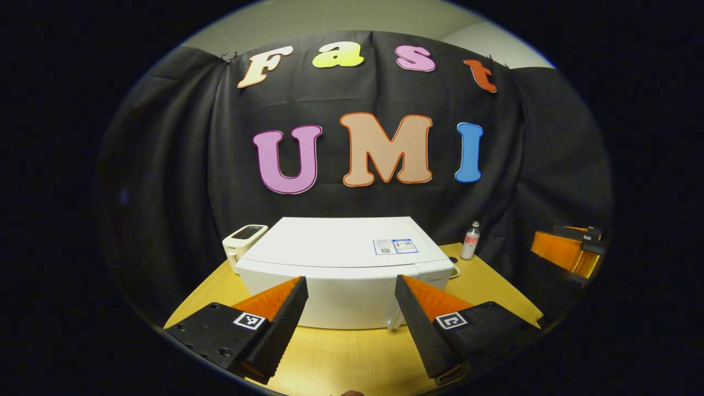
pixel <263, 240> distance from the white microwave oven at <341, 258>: 178 mm
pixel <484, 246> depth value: 716 mm
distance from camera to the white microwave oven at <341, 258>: 279 mm
